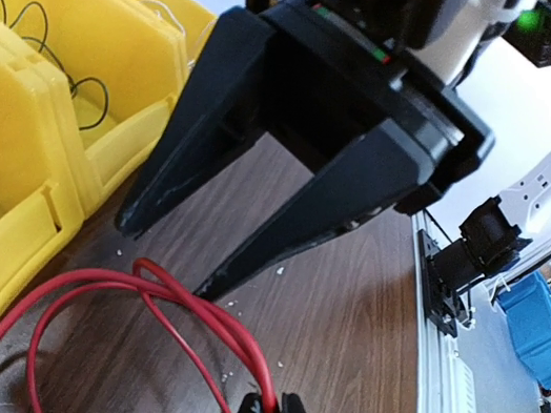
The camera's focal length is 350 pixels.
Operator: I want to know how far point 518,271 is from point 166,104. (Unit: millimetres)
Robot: 731
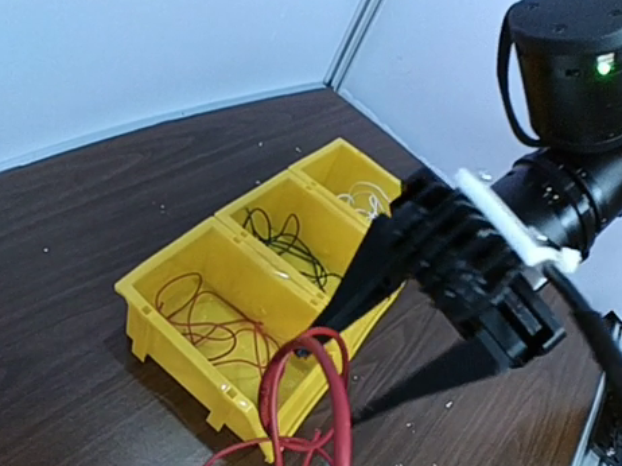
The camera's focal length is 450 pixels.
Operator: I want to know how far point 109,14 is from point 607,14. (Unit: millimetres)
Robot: 498
